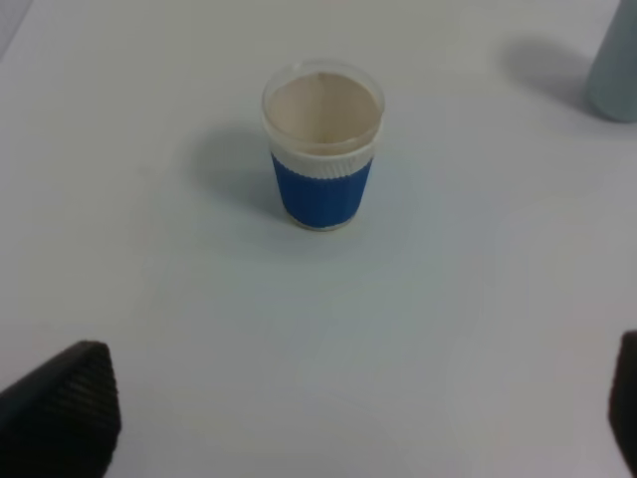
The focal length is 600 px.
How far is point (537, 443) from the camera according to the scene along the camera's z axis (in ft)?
1.091

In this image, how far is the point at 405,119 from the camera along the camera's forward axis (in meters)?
0.497

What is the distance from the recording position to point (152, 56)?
54.3 cm

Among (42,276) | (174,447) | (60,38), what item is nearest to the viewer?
(174,447)

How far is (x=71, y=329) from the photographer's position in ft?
1.232

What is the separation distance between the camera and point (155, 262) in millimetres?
408

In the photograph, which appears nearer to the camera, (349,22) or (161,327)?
(161,327)

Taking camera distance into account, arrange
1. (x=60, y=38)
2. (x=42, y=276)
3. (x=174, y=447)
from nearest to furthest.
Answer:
(x=174, y=447) < (x=42, y=276) < (x=60, y=38)

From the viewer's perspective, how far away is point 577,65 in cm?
54.1

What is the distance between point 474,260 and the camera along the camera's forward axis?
410 millimetres

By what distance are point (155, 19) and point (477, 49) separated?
0.984 feet

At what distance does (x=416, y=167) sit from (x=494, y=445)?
213 mm

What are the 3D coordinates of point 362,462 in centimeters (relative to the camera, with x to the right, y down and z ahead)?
(2.4, 12.1, 32.5)

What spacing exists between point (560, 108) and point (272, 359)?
0.325 meters

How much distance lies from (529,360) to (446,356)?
4.9cm

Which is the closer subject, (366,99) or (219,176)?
(366,99)

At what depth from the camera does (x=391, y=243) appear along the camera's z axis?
1.374ft

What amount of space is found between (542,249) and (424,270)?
8.4 centimetres

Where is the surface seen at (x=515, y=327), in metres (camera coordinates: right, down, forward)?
(0.123, 0.057, 0.378)

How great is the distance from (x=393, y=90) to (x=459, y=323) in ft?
0.750

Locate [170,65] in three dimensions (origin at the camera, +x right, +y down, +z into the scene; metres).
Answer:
(-0.129, -0.149, 0.536)

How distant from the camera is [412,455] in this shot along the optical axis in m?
0.328
